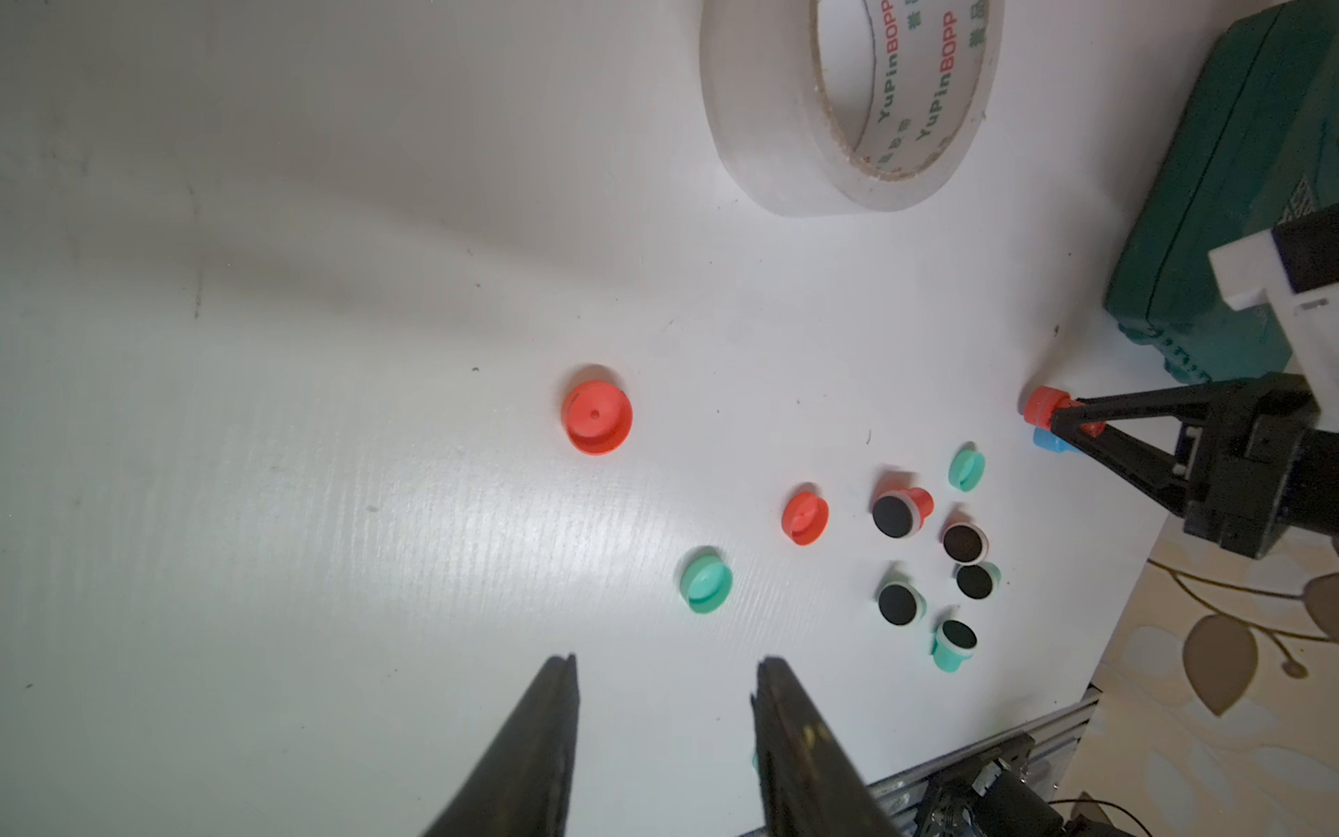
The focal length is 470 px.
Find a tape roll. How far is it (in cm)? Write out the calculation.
Pixel: (790, 166)
Endpoints: (705, 108), (986, 108)
Apparent span = 986 - 705 = 281 px
Actual span ≈ 10.1 cm
Distance = focal length * actual span / apparent span = 470 * 10.1 / 281 = 16.9 cm
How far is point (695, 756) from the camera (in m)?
0.267
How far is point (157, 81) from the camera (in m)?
0.108
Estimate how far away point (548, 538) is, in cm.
18.6
